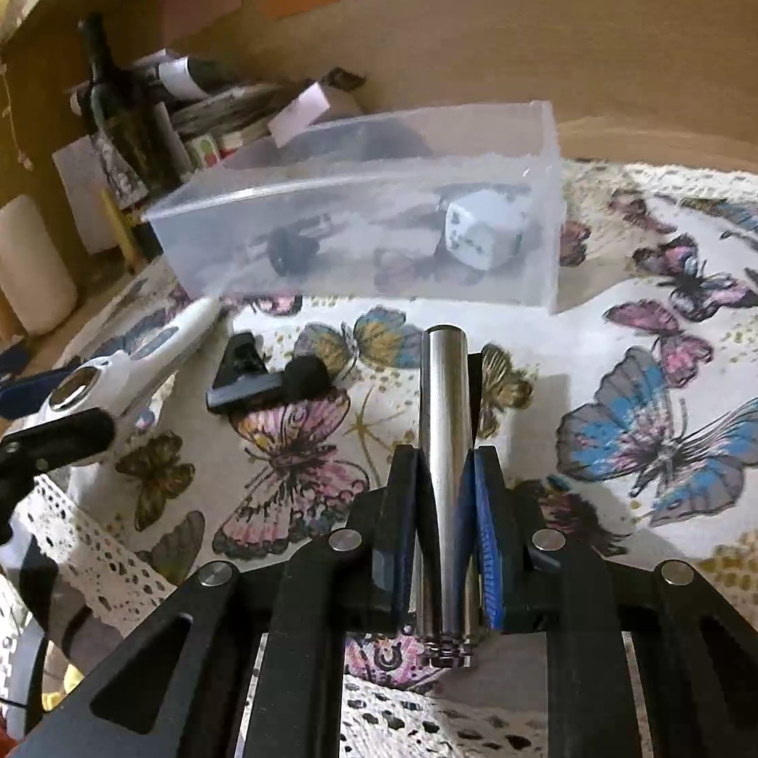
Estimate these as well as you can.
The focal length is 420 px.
If depth keying removed only the more distant of the white dice located at <486, 233> and the metal tube, would the metal tube disappear from the picture?
no
If a ripple spread out evenly in all directions from the camera, which object would it pass first, the white dice located at <486, 233> or the metal tube?
the metal tube
Sweeping sideways from the photo's centre, which direction gets you to the butterfly cloth located at <689, 383> before you hit the edge, left or right?
right
A curtain is raised over the photo from its bottom edge. Which of the metal tube or the white dice located at <486, 233> gets covered first?
the metal tube
If the picture were flipped upside down, would the metal tube be below the white dice located at <486, 233>?
no
